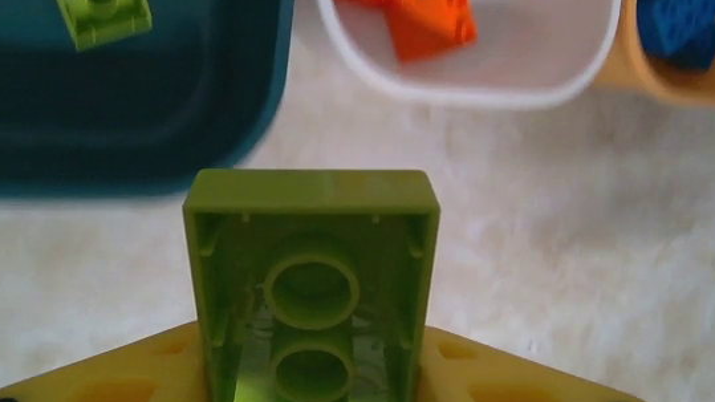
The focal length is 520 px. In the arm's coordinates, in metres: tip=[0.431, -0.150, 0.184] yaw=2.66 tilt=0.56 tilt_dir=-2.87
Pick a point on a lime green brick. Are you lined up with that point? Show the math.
Lime green brick: at (312, 287)
Going straight down, the gripper lands at: (314, 348)
Offset right in the picture ≈ -0.007 m
Offset up in the picture ≈ 0.017 m
Picture right, in the arm's axes = (cos(yaw), sin(yaw)) = (cos(2.66), sin(2.66)) = (-0.886, 0.463)
Picture up, in the arm's axes = (-sin(yaw), cos(yaw)) = (-0.463, -0.886)
Move = offset right × picture right + offset up × picture up = -0.007 × (-0.886, 0.463) + 0.017 × (-0.463, -0.886) = (-0.002, -0.018) m
New position = tip + move = (0.431, -0.150) + (-0.002, -0.018) = (0.429, -0.168) m
Length of the move = √((-0.002)² + (-0.018)²) = 0.018 m
Lined up (within 0.02 m)? 0.018 < 0.02, so yes
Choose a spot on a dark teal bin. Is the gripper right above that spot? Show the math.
Dark teal bin: at (53, 114)
Going straight down, the gripper lands at: (314, 348)
Offset right in the picture ≈ -0.046 m
Offset up in the picture ≈ 0.041 m
Picture right, in the arm's axes = (cos(yaw), sin(yaw)) = (cos(2.66), sin(2.66)) = (-0.886, 0.463)
Picture up, in the arm's axes = (-sin(yaw), cos(yaw)) = (-0.463, -0.886)
Move = offset right × picture right + offset up × picture up = -0.046 × (-0.886, 0.463) + 0.041 × (-0.463, -0.886) = (0.022, -0.058) m
New position = tip + move = (0.431, -0.150) + (0.022, -0.058) = (0.453, -0.208) m
Length of the move = √(0.022² + (-0.058)²) = 0.062 m
Lined up (within 0.02 m)? 0.062 ≥ 0.02, so no
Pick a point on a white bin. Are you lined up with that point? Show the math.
White bin: at (557, 48)
Going straight down, the gripper lands at: (314, 348)
Offset right in the picture ≈ 0.193 m
Offset up in the picture ≈ 0.077 m
Picture right, in the arm's axes = (cos(yaw), sin(yaw)) = (cos(2.66), sin(2.66)) = (-0.886, 0.463)
Picture up, in the arm's axes = (-sin(yaw), cos(yaw)) = (-0.463, -0.886)
Move = offset right × picture right + offset up × picture up = 0.193 × (-0.886, 0.463) + 0.077 × (-0.463, -0.886) = (-0.207, 0.021) m
New position = tip + move = (0.431, -0.150) + (-0.207, 0.021) = (0.224, -0.129) m
Length of the move = √((-0.207)² + 0.021²) = 0.208 m
Lined up (within 0.02 m)? 0.208 ≥ 0.02, so no
